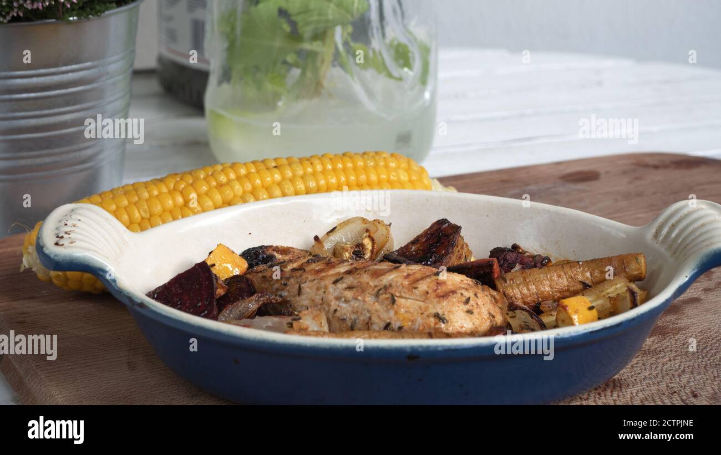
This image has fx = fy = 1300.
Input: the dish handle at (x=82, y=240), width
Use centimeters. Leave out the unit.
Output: 3.7
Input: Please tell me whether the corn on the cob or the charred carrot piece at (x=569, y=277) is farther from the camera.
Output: corn on the cob
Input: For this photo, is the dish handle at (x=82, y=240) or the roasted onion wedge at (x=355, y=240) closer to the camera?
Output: dish handle
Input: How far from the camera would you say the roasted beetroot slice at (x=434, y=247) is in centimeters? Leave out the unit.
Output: 61.7
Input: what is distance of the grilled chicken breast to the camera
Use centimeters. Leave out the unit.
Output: 54.0
